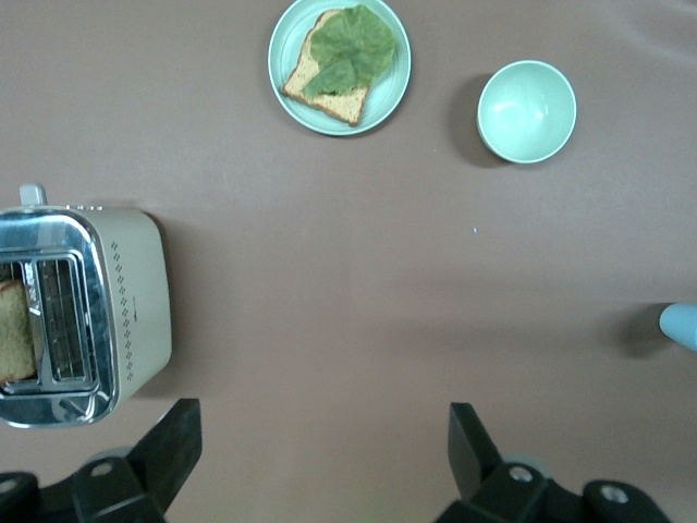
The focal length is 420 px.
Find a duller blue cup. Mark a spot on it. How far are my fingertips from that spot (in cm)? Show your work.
Where the fingertips would meet: pixel (325, 425), depth ≈ 16.4 cm
Duller blue cup: pixel (679, 316), depth ≈ 62.0 cm
Forward = object depth − fingertip depth = 62.0 − 16.4 = 45.6 cm
Right of the fingertips ≈ 49.5 cm
Down from the fingertips ≈ 1.2 cm
Total distance = √(forward² + right² + down²) = √(45.6² + 49.5² + 1.2²) = 67.3 cm
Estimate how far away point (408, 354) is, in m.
0.655
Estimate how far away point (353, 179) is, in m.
0.624
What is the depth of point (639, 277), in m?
0.647
